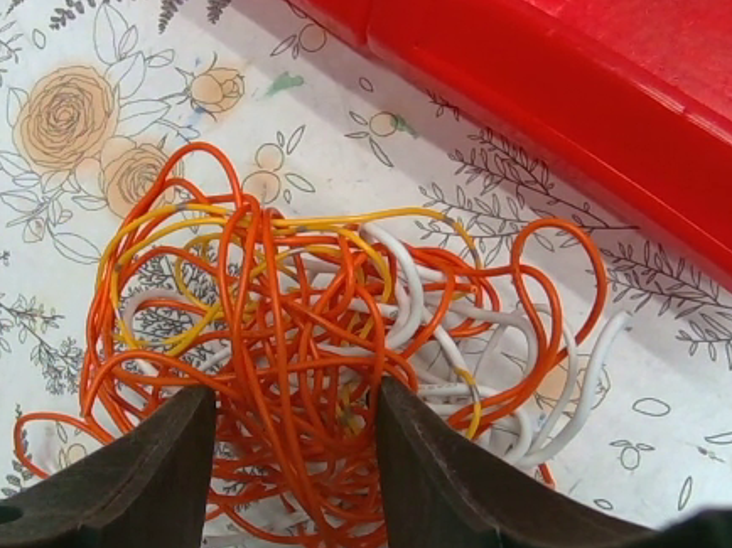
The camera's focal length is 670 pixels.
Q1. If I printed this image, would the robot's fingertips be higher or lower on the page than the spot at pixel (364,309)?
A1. lower

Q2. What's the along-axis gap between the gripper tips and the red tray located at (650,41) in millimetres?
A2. 93 mm

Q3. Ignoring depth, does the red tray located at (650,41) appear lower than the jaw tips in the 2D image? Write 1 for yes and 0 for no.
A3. 0

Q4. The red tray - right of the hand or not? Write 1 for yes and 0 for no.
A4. 1

